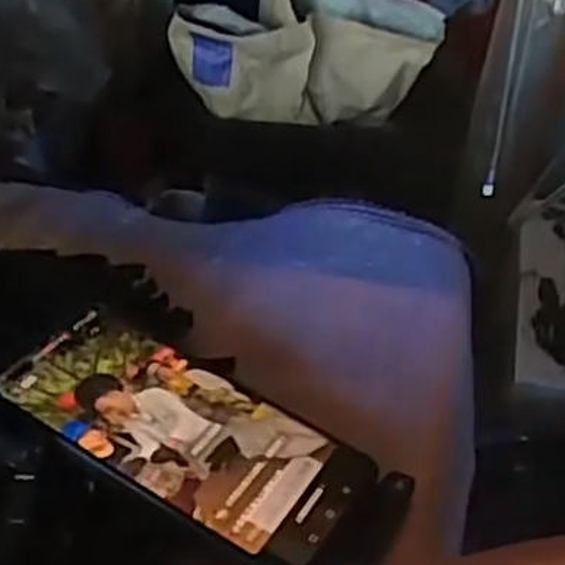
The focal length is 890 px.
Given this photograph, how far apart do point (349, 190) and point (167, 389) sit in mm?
948

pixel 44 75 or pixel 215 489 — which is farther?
pixel 44 75

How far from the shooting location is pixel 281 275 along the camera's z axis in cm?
52.4

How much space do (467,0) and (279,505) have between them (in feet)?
8.340

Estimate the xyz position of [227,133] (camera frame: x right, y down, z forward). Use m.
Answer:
(-0.075, -0.200, 1.212)

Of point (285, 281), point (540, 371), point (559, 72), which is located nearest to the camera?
point (285, 281)

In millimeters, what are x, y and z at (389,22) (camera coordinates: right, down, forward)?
(143, -350, 1226)

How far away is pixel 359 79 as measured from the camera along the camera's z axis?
3.949ft

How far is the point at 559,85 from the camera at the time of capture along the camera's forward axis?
1139mm

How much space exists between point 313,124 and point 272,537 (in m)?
0.919

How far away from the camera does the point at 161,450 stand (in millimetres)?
375

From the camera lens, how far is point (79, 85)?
1.198m

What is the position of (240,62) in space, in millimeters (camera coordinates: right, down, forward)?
(-52, -269, 1106)

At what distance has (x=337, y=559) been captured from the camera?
0.355 m

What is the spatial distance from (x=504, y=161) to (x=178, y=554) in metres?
0.961

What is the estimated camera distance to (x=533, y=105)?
3.802 feet

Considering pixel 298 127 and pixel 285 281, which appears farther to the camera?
pixel 298 127

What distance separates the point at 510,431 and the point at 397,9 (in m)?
0.660

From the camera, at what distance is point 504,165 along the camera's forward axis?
1.212 m

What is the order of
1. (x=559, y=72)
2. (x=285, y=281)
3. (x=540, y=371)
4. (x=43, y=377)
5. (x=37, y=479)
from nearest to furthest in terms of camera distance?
(x=37, y=479) < (x=43, y=377) < (x=285, y=281) < (x=540, y=371) < (x=559, y=72)

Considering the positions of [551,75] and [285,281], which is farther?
[551,75]

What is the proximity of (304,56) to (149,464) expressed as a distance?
83.8 cm

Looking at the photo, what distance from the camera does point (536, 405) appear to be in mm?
805
